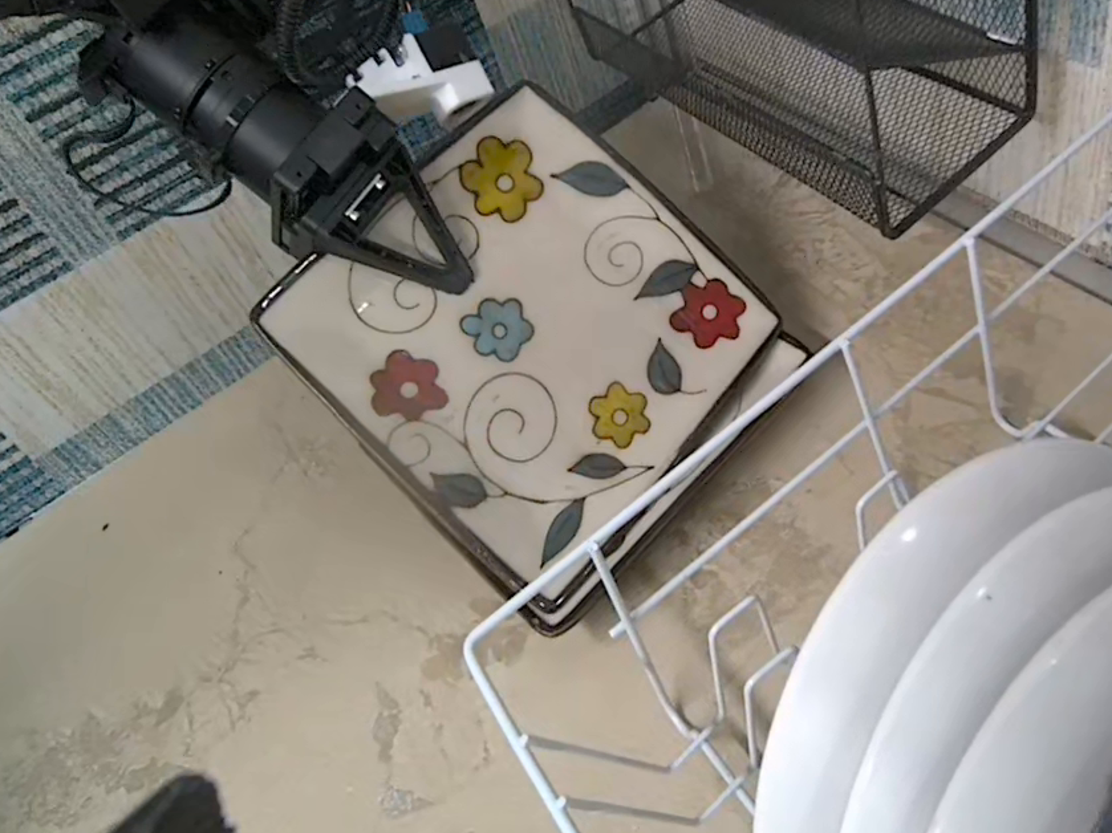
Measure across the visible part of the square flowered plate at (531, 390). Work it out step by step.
Physical size ≈ 21.9 cm
Edge pixels: (382, 461), (661, 200)
Size in the image = sqrt((661 - 382)^2 + (461 - 200)^2) = 382 px
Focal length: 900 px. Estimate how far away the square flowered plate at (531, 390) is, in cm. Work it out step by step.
Depth = focal length * physical size / size in the image = 900 * 21.9 / 382 = 51.6 cm
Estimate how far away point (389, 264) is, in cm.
47.6
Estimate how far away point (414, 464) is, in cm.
49.9
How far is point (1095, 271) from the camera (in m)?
0.549
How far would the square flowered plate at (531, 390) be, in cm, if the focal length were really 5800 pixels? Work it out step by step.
Depth = focal length * physical size / size in the image = 5800 * 21.9 / 382 = 332.5 cm
